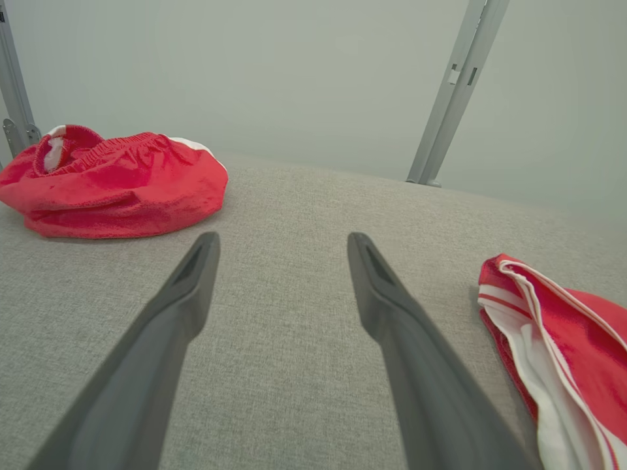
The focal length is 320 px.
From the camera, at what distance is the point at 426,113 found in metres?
0.731

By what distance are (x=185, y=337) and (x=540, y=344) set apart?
0.225m

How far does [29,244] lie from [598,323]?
42.2cm

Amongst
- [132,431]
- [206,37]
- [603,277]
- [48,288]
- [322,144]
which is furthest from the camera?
[322,144]

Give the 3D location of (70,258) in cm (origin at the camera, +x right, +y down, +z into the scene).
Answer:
(-19.5, 2.0, 23.4)

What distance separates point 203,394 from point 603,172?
3.276 feet

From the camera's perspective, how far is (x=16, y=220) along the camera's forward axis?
0.264 metres

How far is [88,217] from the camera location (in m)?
0.241

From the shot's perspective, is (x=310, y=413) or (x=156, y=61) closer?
(x=310, y=413)

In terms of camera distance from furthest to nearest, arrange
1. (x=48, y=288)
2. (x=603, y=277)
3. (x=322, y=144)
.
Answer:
(x=322, y=144) > (x=603, y=277) > (x=48, y=288)

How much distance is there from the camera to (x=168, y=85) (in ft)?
2.255

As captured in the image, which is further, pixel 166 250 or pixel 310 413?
pixel 166 250

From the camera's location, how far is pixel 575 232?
0.419m

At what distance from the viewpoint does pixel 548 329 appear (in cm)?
21.7

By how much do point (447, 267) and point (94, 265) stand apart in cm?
29.9

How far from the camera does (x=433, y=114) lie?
734 mm

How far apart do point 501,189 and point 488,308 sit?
27.20 inches

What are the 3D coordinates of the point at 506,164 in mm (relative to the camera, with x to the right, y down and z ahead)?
(452, -168, 798)

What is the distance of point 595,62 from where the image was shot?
0.672m

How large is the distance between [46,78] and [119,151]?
665 millimetres

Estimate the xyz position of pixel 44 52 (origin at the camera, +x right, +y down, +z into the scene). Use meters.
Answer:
(-0.619, -0.425, 0.637)

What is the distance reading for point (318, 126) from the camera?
74.5 centimetres
